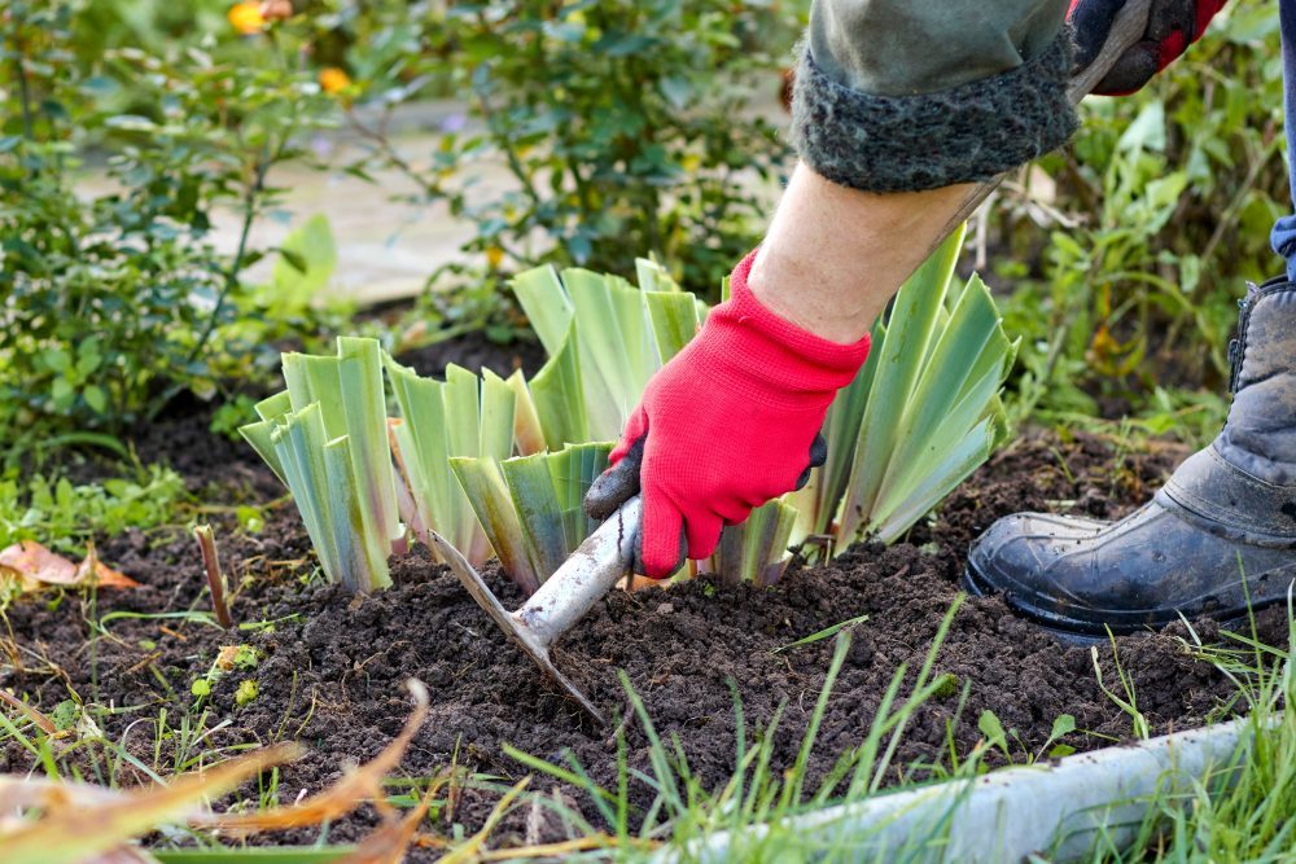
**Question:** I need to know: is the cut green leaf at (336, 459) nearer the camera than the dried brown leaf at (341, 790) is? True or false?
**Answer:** False

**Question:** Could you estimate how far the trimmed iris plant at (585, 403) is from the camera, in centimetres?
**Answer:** 119

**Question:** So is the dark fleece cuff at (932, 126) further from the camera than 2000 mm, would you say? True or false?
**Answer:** False

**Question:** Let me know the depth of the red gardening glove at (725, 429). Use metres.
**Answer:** 1.04

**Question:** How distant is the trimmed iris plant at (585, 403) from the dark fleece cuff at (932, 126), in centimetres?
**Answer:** 32

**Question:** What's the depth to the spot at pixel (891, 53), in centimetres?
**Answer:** 93

